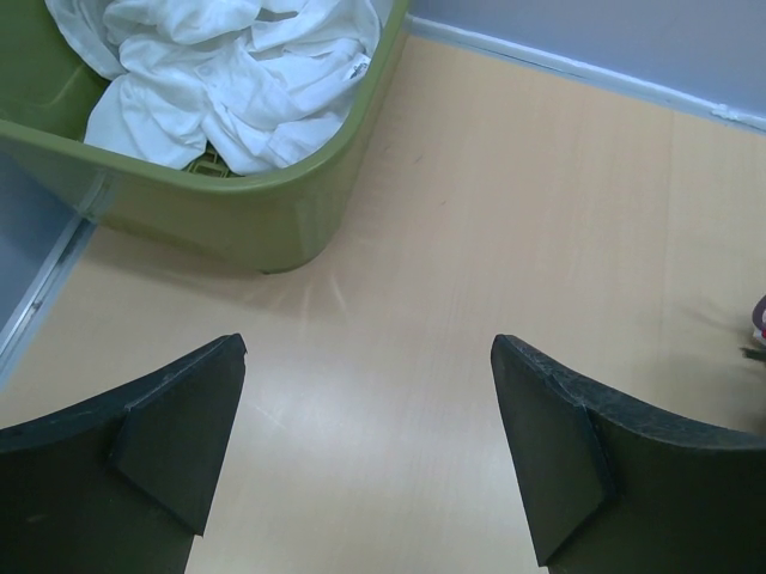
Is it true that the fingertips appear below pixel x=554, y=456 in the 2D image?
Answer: no
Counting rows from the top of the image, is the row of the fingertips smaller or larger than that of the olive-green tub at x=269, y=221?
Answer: larger
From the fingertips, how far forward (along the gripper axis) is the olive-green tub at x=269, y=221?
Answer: roughly 133 millimeters
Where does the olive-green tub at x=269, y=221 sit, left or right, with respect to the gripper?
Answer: left
